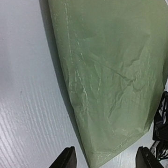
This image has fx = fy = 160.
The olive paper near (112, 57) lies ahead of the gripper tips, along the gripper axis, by 13.4 centimetres.
